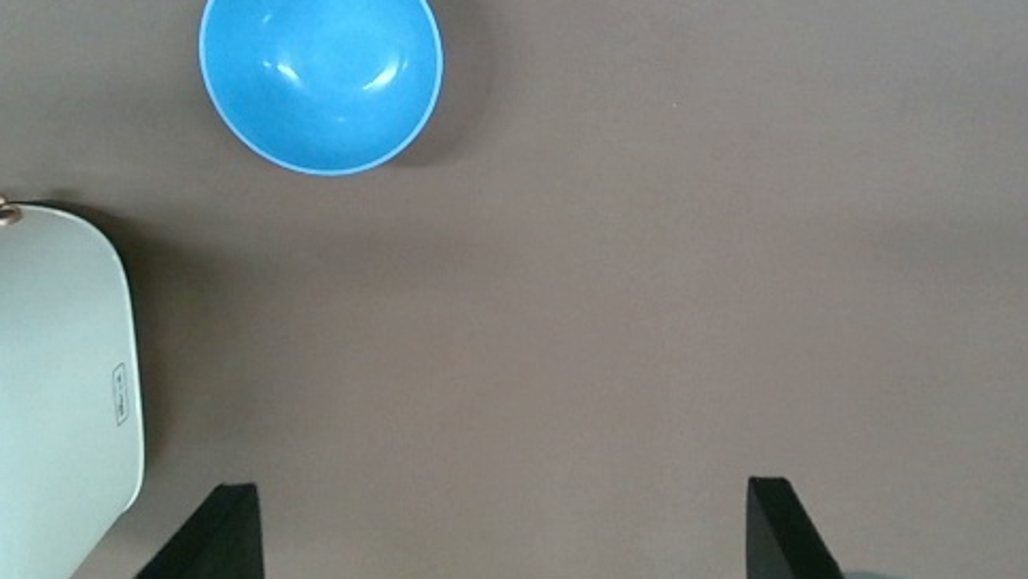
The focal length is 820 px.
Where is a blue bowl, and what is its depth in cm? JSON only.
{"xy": [321, 54], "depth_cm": 49.7}
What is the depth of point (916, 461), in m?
0.601
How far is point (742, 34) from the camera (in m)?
0.515
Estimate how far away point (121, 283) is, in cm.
52.5
